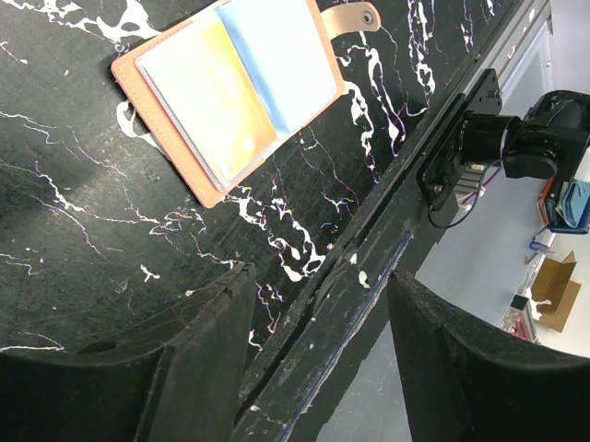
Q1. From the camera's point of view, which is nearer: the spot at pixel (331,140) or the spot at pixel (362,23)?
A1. the spot at pixel (362,23)

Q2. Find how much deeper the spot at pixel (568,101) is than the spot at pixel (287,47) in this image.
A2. 0.101 meters

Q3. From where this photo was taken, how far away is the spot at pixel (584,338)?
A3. 2.006 meters

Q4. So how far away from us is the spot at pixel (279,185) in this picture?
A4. 0.322 meters

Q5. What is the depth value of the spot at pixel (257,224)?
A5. 0.316 meters

